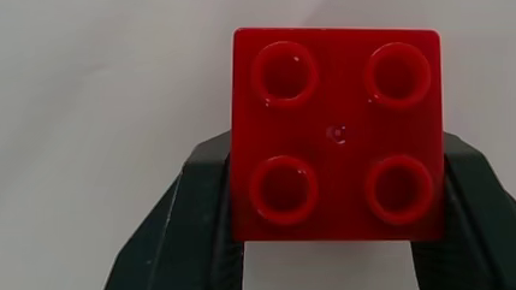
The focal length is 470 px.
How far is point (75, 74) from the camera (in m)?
0.122
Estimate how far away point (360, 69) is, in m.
0.074
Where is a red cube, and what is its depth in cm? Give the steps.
Pixel: (337, 157)
Edge pixels: (232, 134), (442, 134)
Apparent span = 442 - 232 = 210 px
Physical span: about 3.2 cm
Depth = focal length * physical span / apparent span = 470 * 3.2 / 210 = 7.2 cm
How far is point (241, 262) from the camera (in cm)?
8.2
